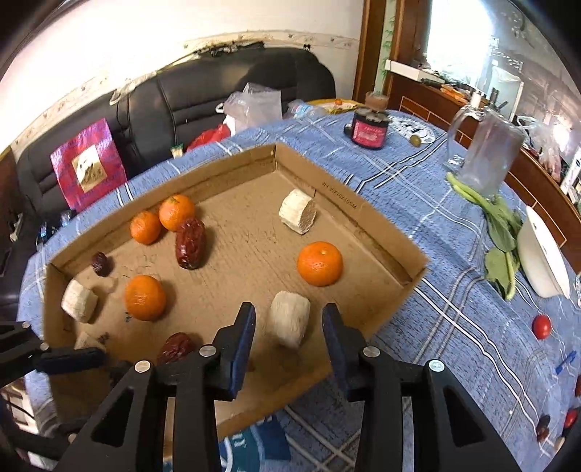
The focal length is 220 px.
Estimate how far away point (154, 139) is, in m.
0.755
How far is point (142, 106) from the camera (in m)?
0.656
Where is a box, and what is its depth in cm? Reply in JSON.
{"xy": [348, 210], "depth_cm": 19.0}
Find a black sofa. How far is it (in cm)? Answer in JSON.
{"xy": [217, 90], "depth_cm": 77.4}
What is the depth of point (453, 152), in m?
0.255
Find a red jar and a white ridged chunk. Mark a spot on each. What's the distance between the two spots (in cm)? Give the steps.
Red jar: at (369, 132), depth: about 28.7 cm
White ridged chunk: at (290, 322), depth: about 12.6 cm
Offset across the image: about 25.2 cm
Depth offset = 28.7 - 12.6 = 16.1 cm
Distance = sqrt(offset across the image^2 + depth offset^2) = sqrt(25.2^2 + 16.1^2) = 29.9 cm
